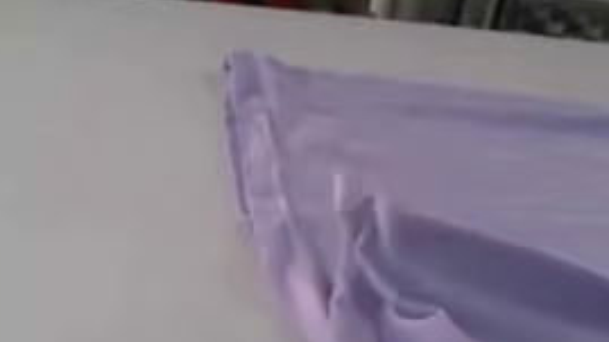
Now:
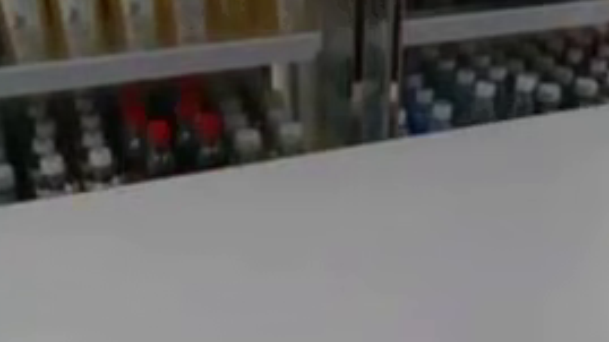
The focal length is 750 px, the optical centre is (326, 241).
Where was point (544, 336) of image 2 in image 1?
[599, 224]
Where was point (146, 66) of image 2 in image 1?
out of view
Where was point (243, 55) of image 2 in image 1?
out of view
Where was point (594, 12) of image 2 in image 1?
out of view
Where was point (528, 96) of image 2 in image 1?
out of view
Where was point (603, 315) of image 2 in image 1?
out of view
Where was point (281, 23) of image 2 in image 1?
out of view
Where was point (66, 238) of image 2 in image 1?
[104, 22]
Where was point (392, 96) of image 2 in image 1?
hidden
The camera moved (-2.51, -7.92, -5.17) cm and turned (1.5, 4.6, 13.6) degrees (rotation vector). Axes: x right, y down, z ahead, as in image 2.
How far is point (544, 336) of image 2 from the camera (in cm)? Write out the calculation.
Same point in image 1: (599, 224)
Lens distortion: small
Corrected for the turn = (599, 224) rotated by (-1.5, -4.6, -13.6) degrees = (524, 189)
Disparity in y = 189 − 336 = -147 px
Pixels from centre = 189 − 241 = -52 px
Depth = (focal length × move down − pixels from centre × move ahead) / disparity = (750 × (-7.92) − (-52) × (-5.17)) / (-147) = (-5940 − 268.84) / (-147) = -6208.84 / (-147) = 42.2 cm
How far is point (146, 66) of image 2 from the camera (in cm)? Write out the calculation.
Same point in image 1: out of view, so can't triangulate
Estimated depth ≈ 101.5 cm
